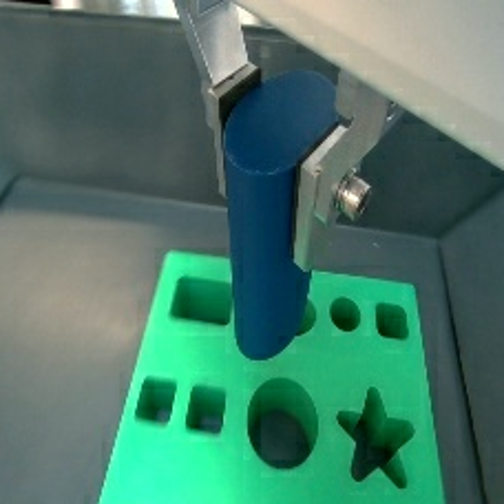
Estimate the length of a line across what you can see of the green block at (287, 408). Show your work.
Actual size ≈ 23.1 cm
Endpoints: (124, 408), (429, 408)
Size in pixels = 429 − 124 = 305 px
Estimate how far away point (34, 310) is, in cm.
35.6
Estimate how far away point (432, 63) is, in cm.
6.5
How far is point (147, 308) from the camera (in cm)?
35.9
